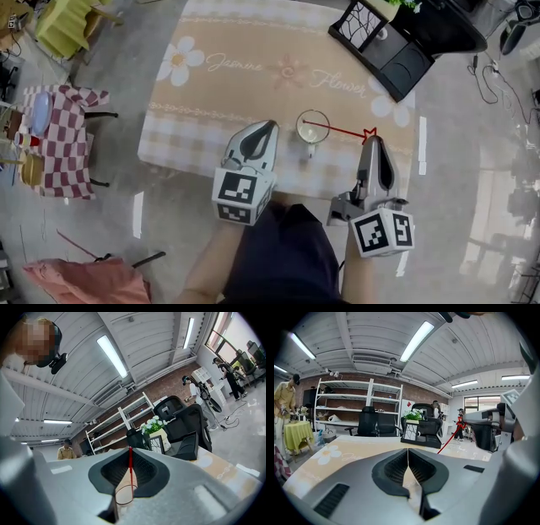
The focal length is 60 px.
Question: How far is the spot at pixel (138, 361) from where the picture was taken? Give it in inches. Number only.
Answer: 66.4

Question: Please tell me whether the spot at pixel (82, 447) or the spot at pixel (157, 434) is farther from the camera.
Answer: spot at pixel (82, 447)

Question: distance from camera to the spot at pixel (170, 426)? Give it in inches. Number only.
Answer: 19.6

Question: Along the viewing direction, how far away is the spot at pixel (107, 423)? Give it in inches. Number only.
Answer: 101.3

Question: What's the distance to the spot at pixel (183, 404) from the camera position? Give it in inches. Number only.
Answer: 19.0

